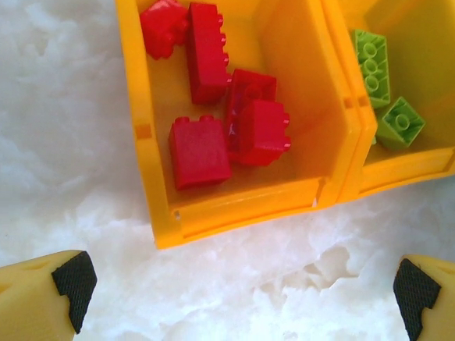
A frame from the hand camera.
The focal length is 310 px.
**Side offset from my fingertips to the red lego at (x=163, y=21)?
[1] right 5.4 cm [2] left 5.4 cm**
2

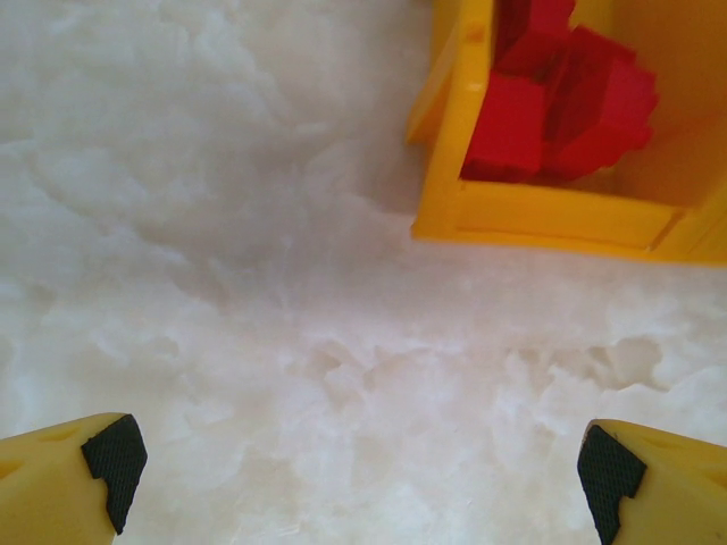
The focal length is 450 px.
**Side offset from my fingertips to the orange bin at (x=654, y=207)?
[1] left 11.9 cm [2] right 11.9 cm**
2

